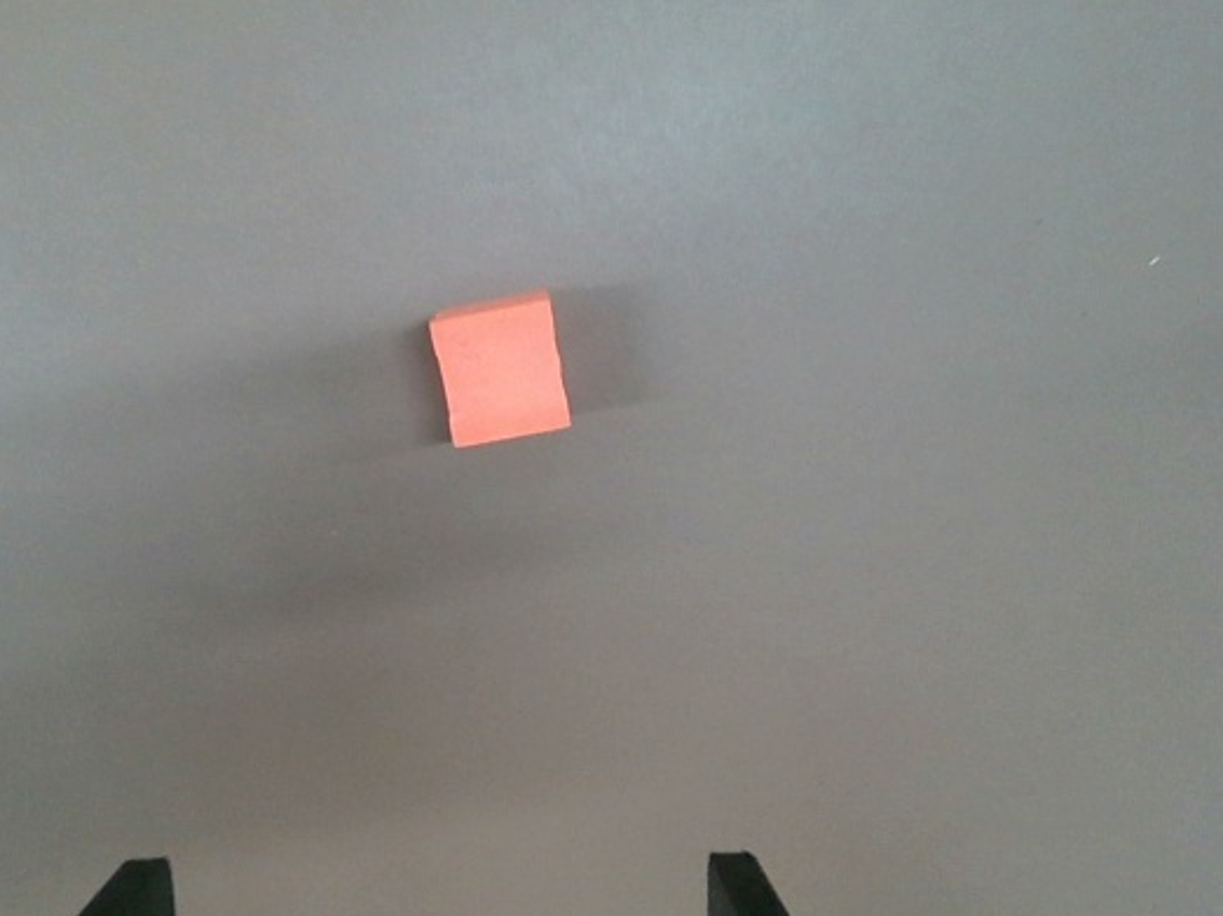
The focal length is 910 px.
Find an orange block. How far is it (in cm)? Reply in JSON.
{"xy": [493, 347], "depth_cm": 44.5}
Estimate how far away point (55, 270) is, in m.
0.487
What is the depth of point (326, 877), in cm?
61.9
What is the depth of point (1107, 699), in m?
0.559
